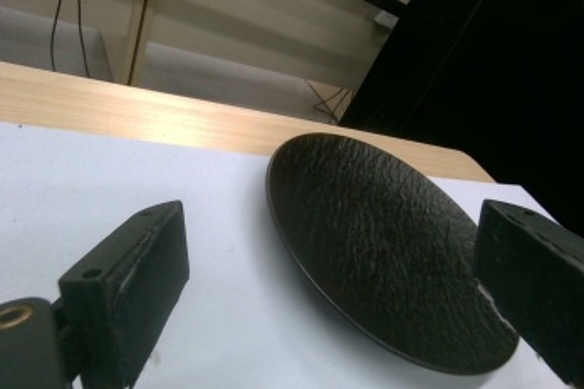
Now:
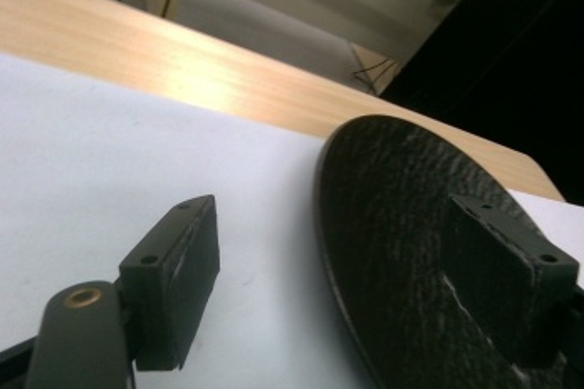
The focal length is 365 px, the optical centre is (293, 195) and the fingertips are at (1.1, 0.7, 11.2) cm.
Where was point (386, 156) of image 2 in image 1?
[322, 161]
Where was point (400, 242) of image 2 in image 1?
[338, 217]
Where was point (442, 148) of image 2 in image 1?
[367, 151]
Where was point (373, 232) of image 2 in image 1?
[315, 212]
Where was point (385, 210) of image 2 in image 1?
[324, 198]
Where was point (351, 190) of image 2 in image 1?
[296, 186]
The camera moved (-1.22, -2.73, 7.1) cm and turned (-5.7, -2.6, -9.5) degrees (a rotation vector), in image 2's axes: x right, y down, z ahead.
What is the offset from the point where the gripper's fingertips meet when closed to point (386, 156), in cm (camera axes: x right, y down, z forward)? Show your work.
In image 1: (322, 161)
Lens distortion: small
Without the rotation = (322, 161) rotated by (5.7, 2.6, 9.5) degrees = (348, 131)
Parallax in x = 348 - 386 = -38 px
Pixels from centre = 348 - 293 = 55 px
Depth = (focal length * move right - pixels from centre * move ahead) / parallax = (365 * (-1.22) - 55 * 7.1) / (-38) = (-445.3 - 390.5) / (-38) = -835.8 / (-38) = 22.0 cm
Right of the camera = (x - centre x) * depth / focal length = (386 - 293) * 22.0 / 365 = 5.6 cm
Down from the camera = (y - centre y) * depth / focal length = (156 - 195) * 22.0 / 365 = -2.4 cm
Offset = (right, down, depth) - fingertips = (5.6, -2.4, 22.0) - (1.1, 0.7, 11.2) = (4.5, -3.1, 10.8) cm
If I closed now, would that point be between the fingertips? no
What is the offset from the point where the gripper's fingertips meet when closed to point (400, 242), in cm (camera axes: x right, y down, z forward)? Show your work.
In image 1: (338, 217)
Lens distortion: small
Without the rotation = (338, 217) rotated by (5.7, 2.6, 9.5) degrees = (353, 189)
Parallax in y = 189 - 242 = -53 px
Pixels from centre = 189 - 195 = -6 px
Depth = (focal length * move down - pixels from centre * move ahead) / parallax = (365 * (-2.73) - (-6) * 7.1) / (-53) = (-996.45 - (-42.6)) / (-53) = -953.85 / (-53) = 18.0 cm
Right of the camera = (x - centre x) * depth / focal length = (400 - 293) * 18.0 / 365 = 5.3 cm
Down from the camera = (y - centre y) * depth / focal length = (242 - 195) * 18.0 / 365 = 2.3 cm
Offset = (right, down, depth) - fingertips = (5.3, 2.3, 18.0) - (1.1, 0.7, 11.2) = (4.2, 1.6, 6.8) cm
If I closed now, would that point be between the fingertips? no
